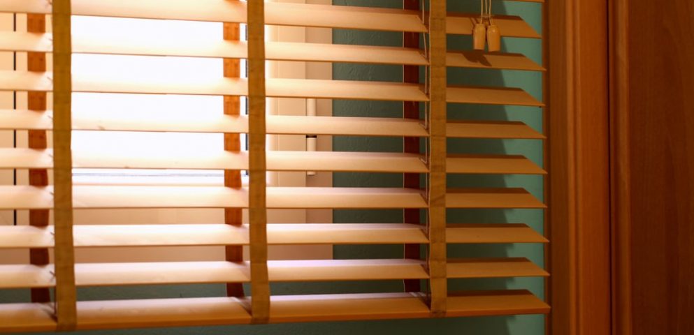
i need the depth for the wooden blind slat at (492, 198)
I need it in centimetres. It's roughly 138.3 cm from the lens.
